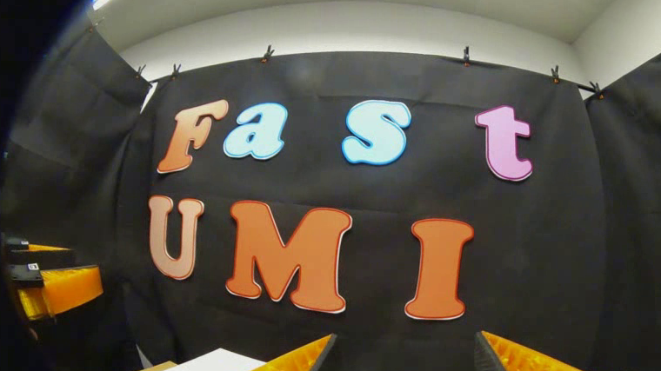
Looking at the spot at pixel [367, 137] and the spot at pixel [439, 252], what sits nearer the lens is the spot at pixel [439, 252].
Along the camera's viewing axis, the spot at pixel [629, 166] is 44.7 cm out.
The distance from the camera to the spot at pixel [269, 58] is 98.3 cm.
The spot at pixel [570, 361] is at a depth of 39.2 cm.
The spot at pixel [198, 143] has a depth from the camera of 89.5 cm.
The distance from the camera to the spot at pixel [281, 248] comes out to 70.0 cm.
